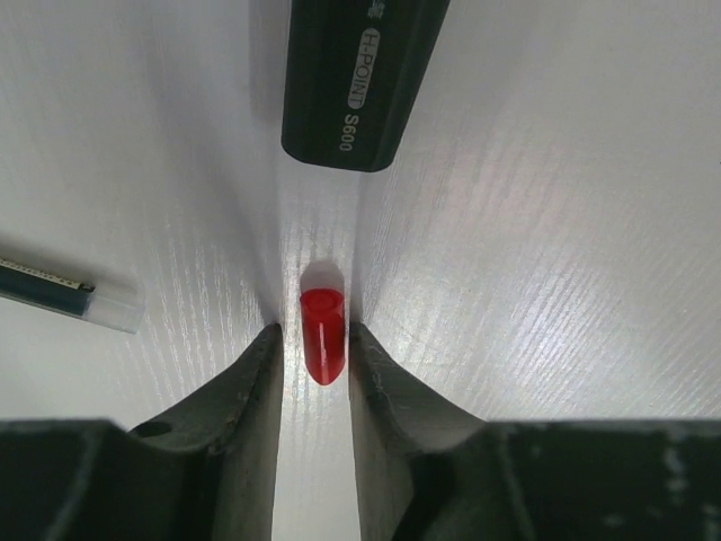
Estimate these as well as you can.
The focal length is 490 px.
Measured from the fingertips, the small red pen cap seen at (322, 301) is 0.7in away.
